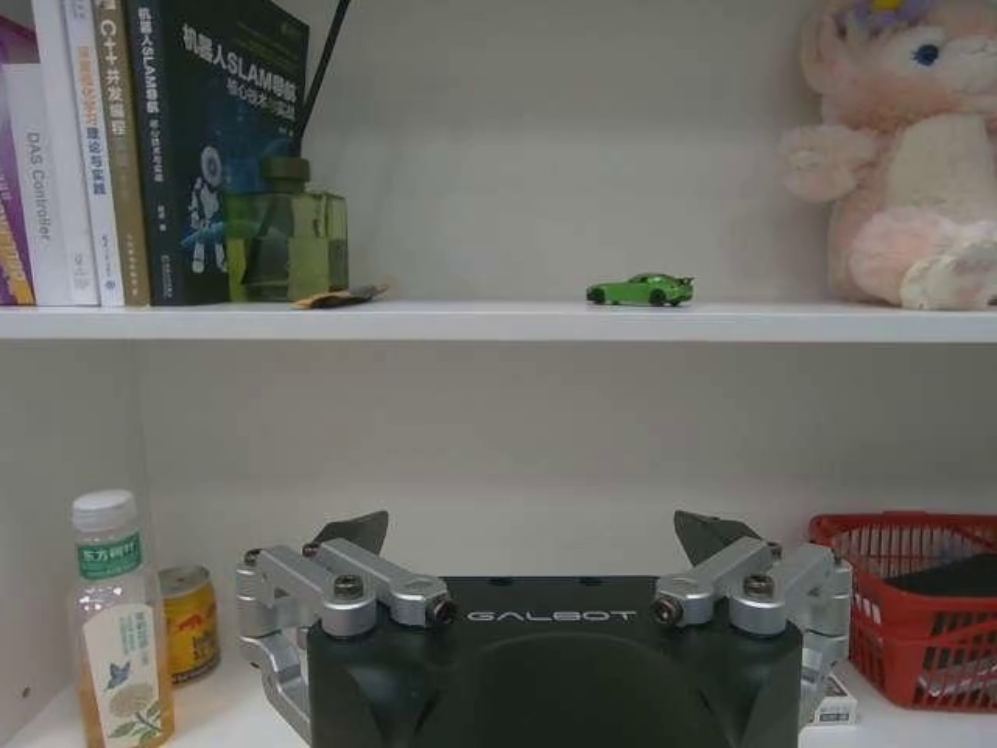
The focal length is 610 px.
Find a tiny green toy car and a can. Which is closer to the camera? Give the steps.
Tiny green toy car: pixel (641, 290), depth ≈ 46.1 cm
Can: pixel (192, 620), depth ≈ 55.2 cm
Comparison: 46.1 < 55.2
Answer: tiny green toy car
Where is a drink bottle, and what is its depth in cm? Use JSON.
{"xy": [114, 639], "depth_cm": 44.8}
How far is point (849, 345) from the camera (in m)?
0.635
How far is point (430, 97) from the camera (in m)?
0.595
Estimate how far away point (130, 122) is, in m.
0.424
